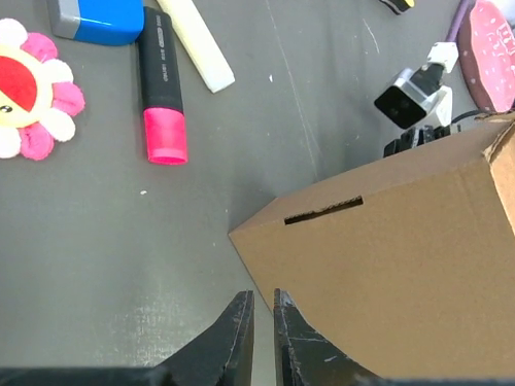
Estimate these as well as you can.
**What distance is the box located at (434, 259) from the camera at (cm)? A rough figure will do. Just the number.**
19

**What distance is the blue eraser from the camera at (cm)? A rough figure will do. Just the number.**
24

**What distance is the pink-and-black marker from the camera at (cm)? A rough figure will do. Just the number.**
26

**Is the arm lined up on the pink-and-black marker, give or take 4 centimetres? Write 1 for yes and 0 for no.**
0

